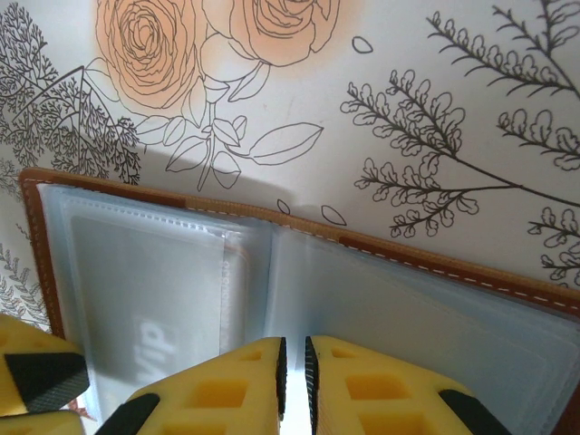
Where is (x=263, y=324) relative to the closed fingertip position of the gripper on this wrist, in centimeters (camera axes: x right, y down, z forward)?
(-0.9, -0.7, 0.1)

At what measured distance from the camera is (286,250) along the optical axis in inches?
3.42

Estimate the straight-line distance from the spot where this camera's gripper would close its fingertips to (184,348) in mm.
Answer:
34

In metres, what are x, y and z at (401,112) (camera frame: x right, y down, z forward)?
(0.022, -0.021, 0.071)

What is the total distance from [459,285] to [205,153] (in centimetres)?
7.0

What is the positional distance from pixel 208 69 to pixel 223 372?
0.232 feet

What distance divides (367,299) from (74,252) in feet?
0.294

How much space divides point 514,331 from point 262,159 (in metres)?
0.066

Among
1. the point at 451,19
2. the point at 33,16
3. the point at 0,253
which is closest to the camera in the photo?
the point at 451,19

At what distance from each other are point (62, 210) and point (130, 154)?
0.085 feet

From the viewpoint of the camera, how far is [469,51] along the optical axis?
63mm

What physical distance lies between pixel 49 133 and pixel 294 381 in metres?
0.118

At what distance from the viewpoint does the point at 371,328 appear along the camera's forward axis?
0.270ft

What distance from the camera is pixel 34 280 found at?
16.0cm

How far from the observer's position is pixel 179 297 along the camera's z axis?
0.317 ft

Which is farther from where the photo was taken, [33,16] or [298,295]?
[33,16]

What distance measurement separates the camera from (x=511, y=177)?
0.215ft

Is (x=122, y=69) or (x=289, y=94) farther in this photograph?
(x=122, y=69)

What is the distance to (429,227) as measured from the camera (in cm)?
7.5

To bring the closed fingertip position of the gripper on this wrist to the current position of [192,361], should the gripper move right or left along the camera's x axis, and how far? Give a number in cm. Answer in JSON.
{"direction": "left", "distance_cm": 3.0}

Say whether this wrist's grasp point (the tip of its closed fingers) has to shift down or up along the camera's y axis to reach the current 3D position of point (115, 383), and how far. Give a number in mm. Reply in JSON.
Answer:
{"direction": "down", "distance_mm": 23}

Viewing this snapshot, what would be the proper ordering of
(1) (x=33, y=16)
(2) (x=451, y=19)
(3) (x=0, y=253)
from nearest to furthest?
(2) (x=451, y=19)
(1) (x=33, y=16)
(3) (x=0, y=253)

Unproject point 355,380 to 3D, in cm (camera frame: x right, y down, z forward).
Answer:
(1.2, 3.2, 7.0)

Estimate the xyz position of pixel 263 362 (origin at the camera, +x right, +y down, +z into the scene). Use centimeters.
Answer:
(-0.6, 3.0, 7.4)

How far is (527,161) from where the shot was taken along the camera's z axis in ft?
0.209

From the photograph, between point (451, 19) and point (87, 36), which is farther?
point (87, 36)

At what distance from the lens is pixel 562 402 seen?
70mm
